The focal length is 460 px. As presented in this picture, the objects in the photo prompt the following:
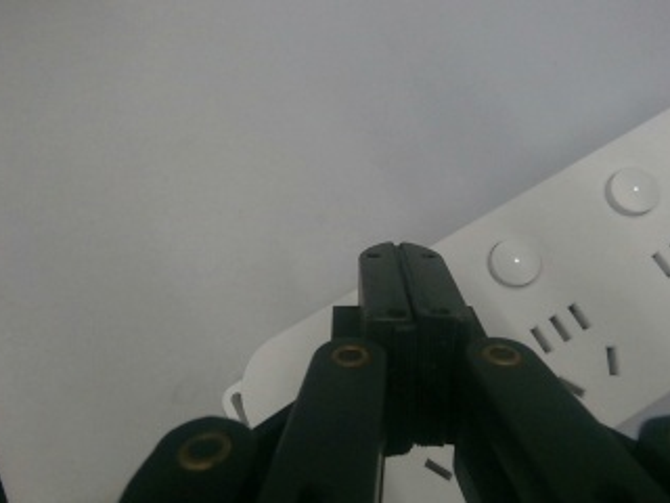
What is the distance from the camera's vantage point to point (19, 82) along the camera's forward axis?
0.657ft

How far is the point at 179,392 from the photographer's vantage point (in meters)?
0.16

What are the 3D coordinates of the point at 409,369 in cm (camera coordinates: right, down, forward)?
(1.2, 1.9, 7.2)

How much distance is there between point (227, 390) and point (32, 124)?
0.14 meters

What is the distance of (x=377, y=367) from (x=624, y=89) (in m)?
0.18

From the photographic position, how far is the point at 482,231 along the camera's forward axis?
0.13 meters

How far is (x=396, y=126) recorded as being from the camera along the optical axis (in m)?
0.18

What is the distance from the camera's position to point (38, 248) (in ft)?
0.59

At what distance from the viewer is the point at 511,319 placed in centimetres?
12.7

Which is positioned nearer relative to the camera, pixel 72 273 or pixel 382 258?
pixel 382 258

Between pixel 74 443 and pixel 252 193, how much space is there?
10.8cm

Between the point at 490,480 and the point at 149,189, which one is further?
the point at 149,189

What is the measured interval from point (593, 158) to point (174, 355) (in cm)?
15.4

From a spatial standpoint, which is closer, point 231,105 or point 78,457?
point 78,457

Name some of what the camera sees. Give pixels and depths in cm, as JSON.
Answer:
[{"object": "strip", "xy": [635, 260], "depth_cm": 12.8}]

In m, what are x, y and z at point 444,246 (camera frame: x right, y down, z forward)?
(0.033, -0.002, 0.134)

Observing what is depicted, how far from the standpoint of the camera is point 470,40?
0.615 ft

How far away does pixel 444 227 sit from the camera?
0.17 metres
